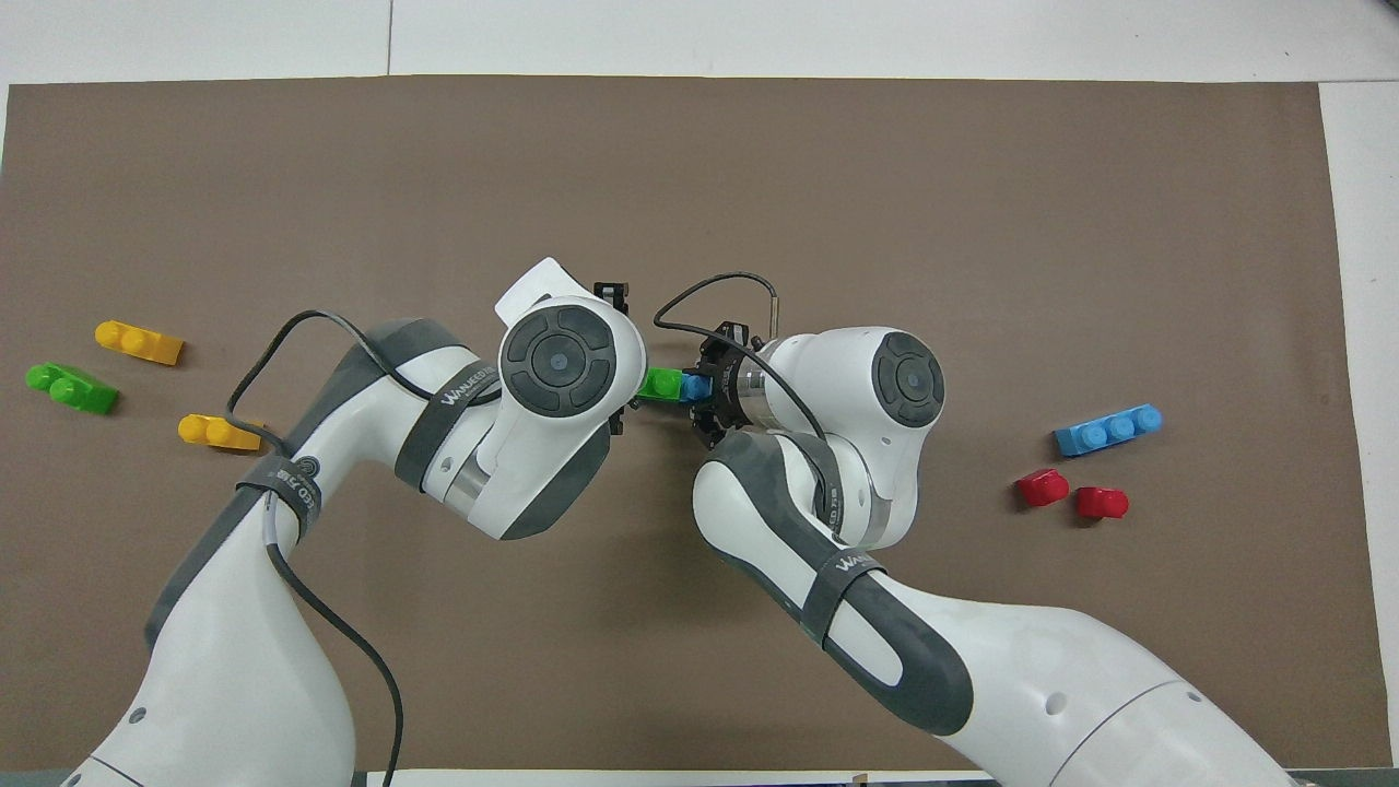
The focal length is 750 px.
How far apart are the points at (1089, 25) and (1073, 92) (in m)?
0.09
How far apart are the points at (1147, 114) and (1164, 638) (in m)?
0.61
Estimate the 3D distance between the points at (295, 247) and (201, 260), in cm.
11.2
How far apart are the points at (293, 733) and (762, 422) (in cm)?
42.0
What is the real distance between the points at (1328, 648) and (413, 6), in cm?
128.6
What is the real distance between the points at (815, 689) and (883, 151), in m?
0.62
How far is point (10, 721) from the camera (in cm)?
80.8
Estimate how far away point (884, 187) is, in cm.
88.6
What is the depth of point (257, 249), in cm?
88.0
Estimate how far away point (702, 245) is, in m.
0.88
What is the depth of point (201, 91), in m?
0.90
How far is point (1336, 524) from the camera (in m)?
0.84
